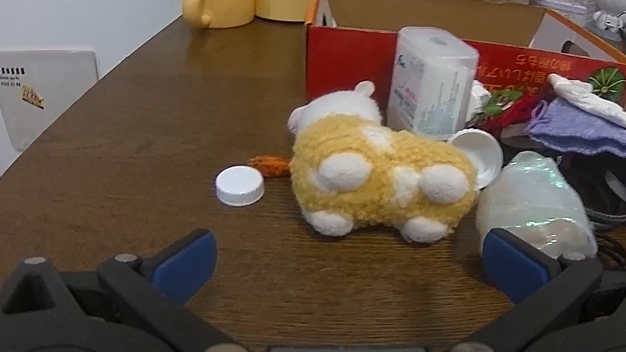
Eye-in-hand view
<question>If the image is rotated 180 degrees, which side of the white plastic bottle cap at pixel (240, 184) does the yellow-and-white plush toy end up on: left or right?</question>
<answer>Left.</answer>
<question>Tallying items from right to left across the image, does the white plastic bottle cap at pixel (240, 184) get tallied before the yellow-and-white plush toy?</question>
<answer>No.</answer>
